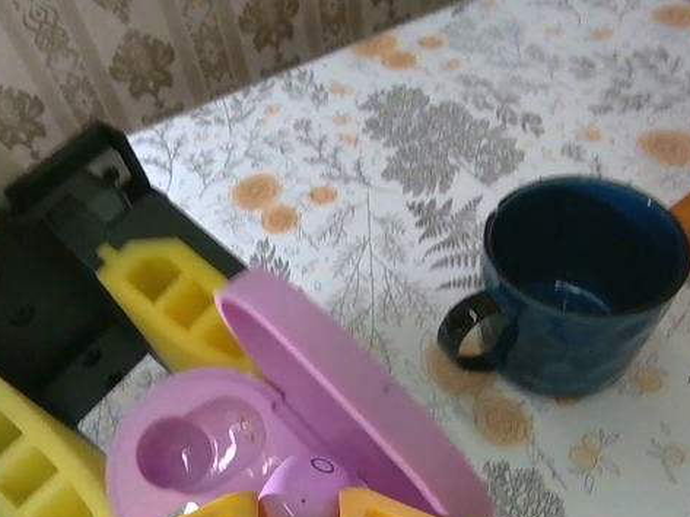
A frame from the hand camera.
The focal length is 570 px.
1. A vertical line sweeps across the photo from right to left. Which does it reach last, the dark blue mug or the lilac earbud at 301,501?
the lilac earbud
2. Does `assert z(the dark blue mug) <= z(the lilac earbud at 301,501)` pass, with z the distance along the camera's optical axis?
no
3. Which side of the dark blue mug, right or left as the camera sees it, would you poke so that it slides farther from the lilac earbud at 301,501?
left
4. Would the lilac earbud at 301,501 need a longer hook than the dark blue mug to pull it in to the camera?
no
